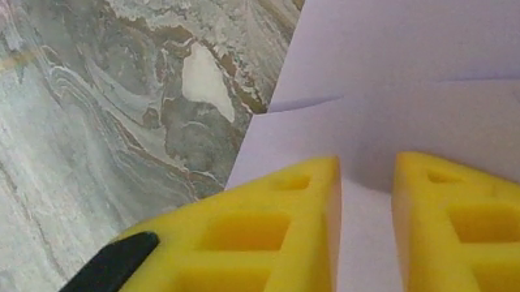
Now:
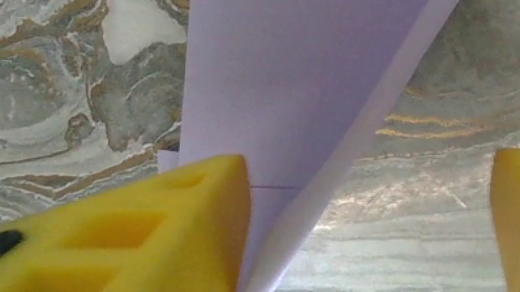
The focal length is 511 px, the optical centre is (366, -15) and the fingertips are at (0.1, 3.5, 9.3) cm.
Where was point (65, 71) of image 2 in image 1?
[154, 73]
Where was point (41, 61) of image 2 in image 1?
[143, 54]
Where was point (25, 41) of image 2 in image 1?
[138, 31]
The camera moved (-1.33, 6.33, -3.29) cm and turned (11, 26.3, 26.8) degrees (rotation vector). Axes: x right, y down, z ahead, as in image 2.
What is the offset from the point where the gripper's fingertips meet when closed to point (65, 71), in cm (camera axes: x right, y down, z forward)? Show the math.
Match in image 1: (154, 73)
Lens distortion: small
With the camera's turn undone = (154, 73) rotated by (-11, -26.3, -26.8) degrees = (-110, 435)
Parallax in y = 435 − 71 = 364 px
Pixels from centre = 435 − (-15) = 450 px
Depth = (focal length × move down − pixels from centre × move ahead) / parallax = (511 × 6.33 − 450 × (-3.29)) / 364 = (3234.63 − (-1480.5)) / 364 = 4715.13 / 364 = 13.0 cm
Right of the camera = (x − centre x) × depth / focal length = (65 − 366) × 13.0 / 511 = -7.7 cm
Down from the camera = (y − centre y) × depth / focal length = (71 − (-15)) × 13.0 / 511 = 2.2 cm
Offset = (right, down, depth) − fingertips = (-7.7, 2.2, 13.0) − (0.1, 3.5, 9.3) = (-7.8, -1.3, 3.7) cm
Between the fingers? no
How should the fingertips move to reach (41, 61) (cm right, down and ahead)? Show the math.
Match in image 1: (143, 54)
Lens distortion: small
With the camera's turn undone = (143, 54) rotated by (-11, -26.3, -26.8) degrees = (-142, 421)
Parallax in y = 421 − 61 = 360 px
Pixels from centre = 421 − (-15) = 436 px
Depth = (focal length × move down − pixels from centre × move ahead) / parallax = (511 × 6.33 − 436 × (-3.29)) / 360 = (3234.63 − (-1434.44)) / 360 = 4669.07 / 360 = 13.0 cm
Right of the camera = (x − centre x) × depth / focal length = (41 − 366) × 13.0 / 511 = -8.3 cm
Down from the camera = (y − centre y) × depth / focal length = (61 − (-15)) × 13.0 / 511 = 1.9 cm
Offset = (right, down, depth) − fingertips = (-8.3, 1.9, 13.0) − (0.1, 3.5, 9.3) = (-8.4, -1.6, 3.7) cm
Between the fingers? no
